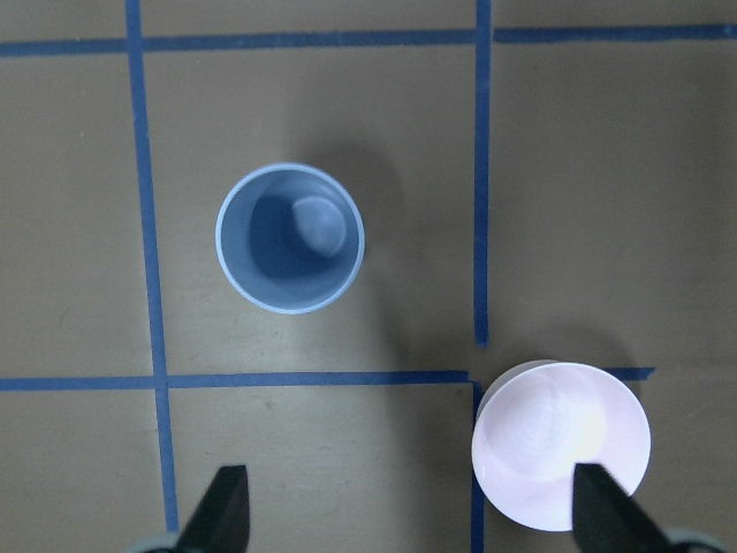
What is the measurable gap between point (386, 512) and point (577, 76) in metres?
0.348

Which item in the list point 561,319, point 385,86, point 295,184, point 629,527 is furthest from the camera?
point 561,319

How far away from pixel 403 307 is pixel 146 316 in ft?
0.619

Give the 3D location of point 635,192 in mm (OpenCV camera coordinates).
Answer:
(184, -58, 374)

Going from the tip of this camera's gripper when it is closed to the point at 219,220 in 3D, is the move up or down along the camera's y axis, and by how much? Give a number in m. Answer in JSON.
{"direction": "up", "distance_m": 0.087}

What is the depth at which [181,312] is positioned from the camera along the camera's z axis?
0.391m

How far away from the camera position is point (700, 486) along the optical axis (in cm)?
40.8

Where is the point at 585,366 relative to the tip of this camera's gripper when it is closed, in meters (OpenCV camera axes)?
(0.127, 0.001, 0.188)

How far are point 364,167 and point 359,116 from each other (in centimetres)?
3.5

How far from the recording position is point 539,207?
377 millimetres

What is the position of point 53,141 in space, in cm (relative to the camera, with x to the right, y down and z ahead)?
(-22.5, -9.4, 37.3)

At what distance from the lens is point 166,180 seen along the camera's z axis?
37.6 centimetres

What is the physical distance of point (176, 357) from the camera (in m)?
0.397

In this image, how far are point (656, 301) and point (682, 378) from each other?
63 mm

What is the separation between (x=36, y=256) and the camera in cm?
38.5

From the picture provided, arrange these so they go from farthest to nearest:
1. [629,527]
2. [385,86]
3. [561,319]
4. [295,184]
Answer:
[561,319] → [385,86] → [295,184] → [629,527]

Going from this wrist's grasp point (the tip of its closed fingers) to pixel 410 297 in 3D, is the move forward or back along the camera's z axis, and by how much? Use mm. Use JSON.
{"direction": "forward", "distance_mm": 227}

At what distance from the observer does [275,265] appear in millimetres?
349

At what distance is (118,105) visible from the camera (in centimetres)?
36.9

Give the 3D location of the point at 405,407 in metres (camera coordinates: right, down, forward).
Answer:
(0.024, 0.099, 0.400)

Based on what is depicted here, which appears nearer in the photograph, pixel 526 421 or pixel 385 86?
pixel 385 86

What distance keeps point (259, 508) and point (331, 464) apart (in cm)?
6.7

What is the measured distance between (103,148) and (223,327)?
152mm

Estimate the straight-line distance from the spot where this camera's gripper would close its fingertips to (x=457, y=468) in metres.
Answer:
0.268

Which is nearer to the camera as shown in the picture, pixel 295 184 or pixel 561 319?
pixel 295 184

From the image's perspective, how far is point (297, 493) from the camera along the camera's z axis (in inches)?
16.22
